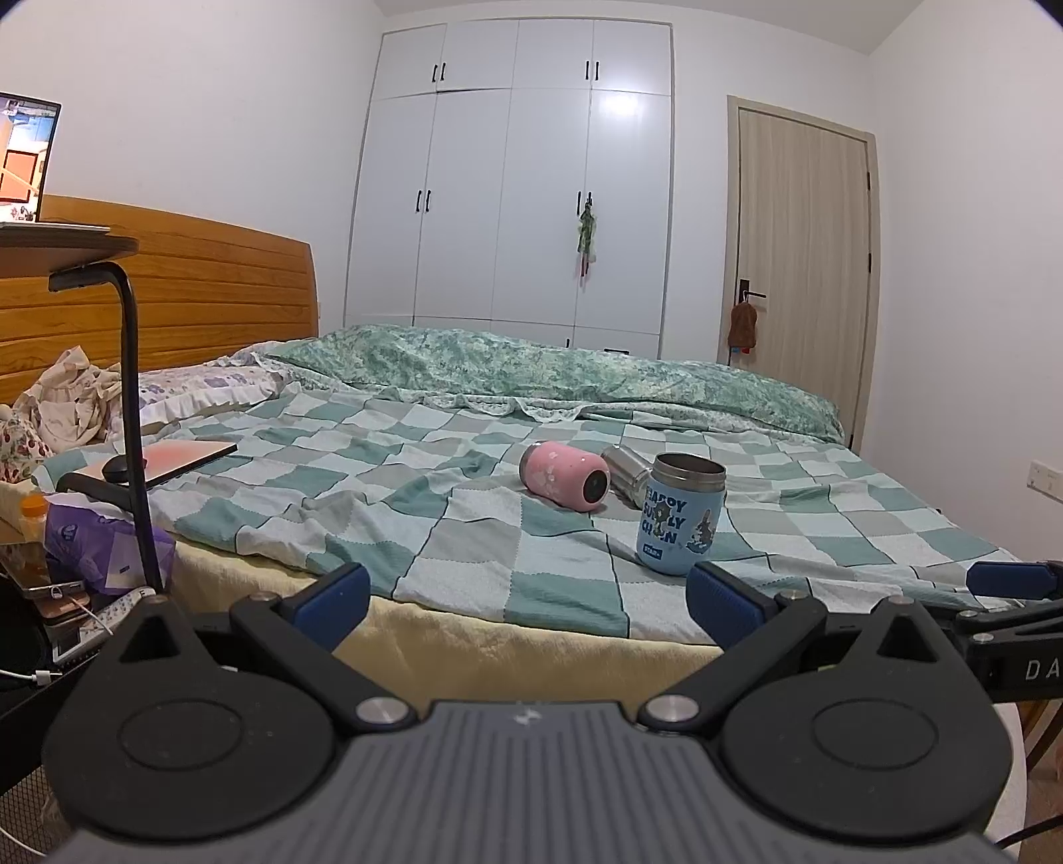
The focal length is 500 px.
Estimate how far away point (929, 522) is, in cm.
59.9
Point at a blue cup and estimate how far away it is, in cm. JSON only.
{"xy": [679, 514], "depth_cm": 46.9}
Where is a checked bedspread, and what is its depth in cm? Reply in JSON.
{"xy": [466, 532], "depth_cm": 54.2}
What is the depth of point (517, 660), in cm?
36.3
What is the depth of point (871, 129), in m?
1.915
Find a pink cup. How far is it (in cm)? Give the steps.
Location: (565, 476)
Opposite edges: (520, 461), (608, 490)
Span in pixels = √((608 − 520)² + (490 − 461)²) = 93 px
Real span ≈ 13.2 cm
Depth = focal length × real span / span in pixels = 500 × 13.2 / 93 = 71.0 cm
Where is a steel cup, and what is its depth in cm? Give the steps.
Location: (628, 470)
Opposite edges: (614, 488), (640, 456)
Span in pixels = √((640 − 614)² + (488 − 456)²) = 41 px
Real span ≈ 6.4 cm
Depth = focal length × real span / span in pixels = 500 × 6.4 / 41 = 78.0 cm
